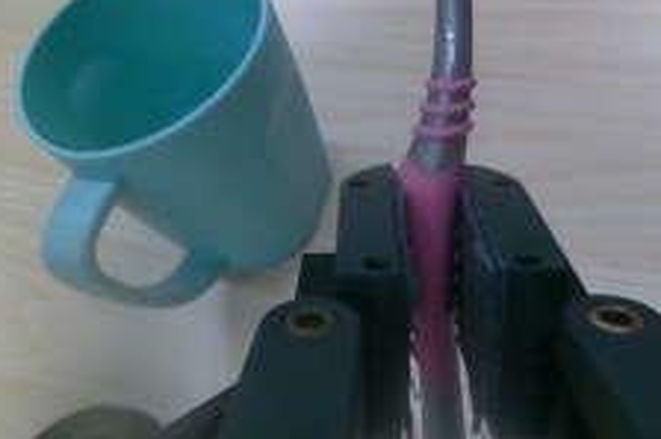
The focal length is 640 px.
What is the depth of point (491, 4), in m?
0.31
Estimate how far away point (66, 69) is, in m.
0.23
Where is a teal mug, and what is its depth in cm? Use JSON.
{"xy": [166, 104], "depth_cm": 26.3}
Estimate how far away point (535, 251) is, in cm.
7.9
